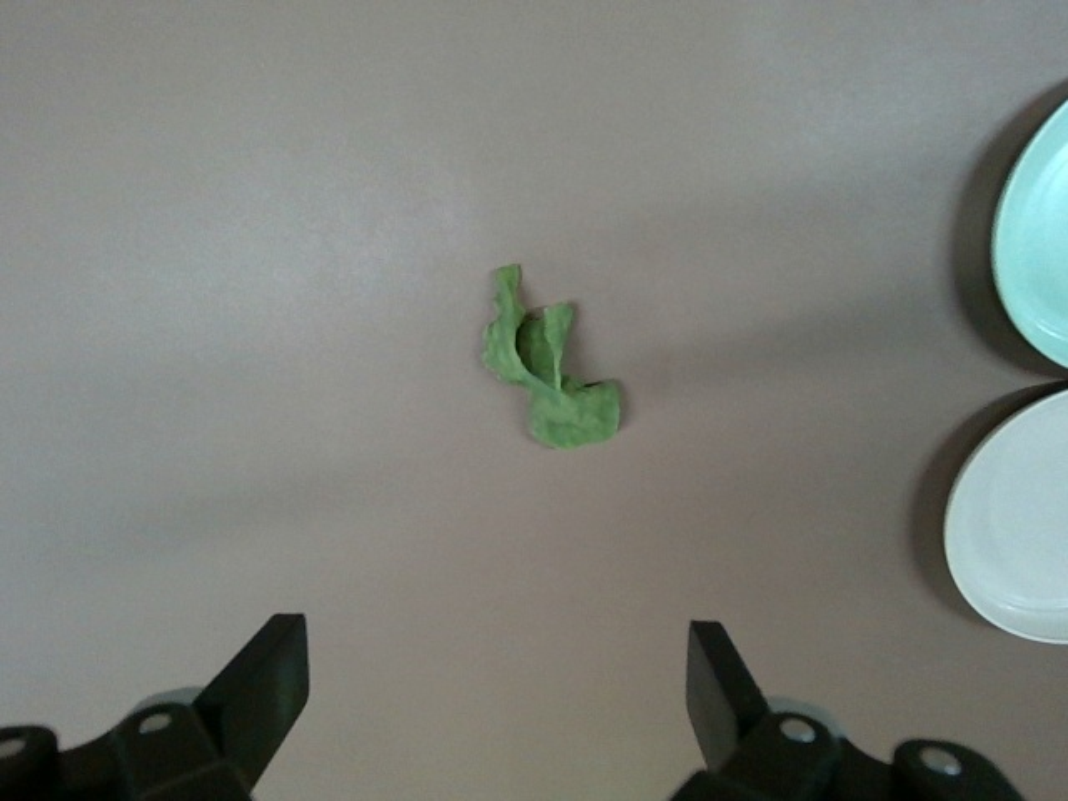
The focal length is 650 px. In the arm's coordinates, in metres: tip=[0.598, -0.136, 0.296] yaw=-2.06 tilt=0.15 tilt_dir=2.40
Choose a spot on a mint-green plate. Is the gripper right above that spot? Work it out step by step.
Mint-green plate: at (1032, 209)
Spot straight below the gripper: (538, 408)
Error right in the picture ≈ 0.314 m
Error up in the picture ≈ 0.121 m
Picture right, in the arm's axes = (cos(yaw), sin(yaw)) = (cos(-2.06), sin(-2.06)) = (-0.470, -0.883)
Picture up, in the arm's axes = (-sin(yaw), cos(yaw)) = (0.883, -0.470)
Move = error right × picture right + error up × picture up = 0.314 × (-0.470, -0.883) + 0.121 × (0.883, -0.470) = (-0.041, -0.334) m
New position = tip + move = (0.598, -0.136) + (-0.041, -0.334) = (0.557, -0.470) m
Length of the move = √((-0.041)² + (-0.334)²) = 0.337 m
Lined up (within 0.02 m)? 0.337 ≥ 0.02, so no
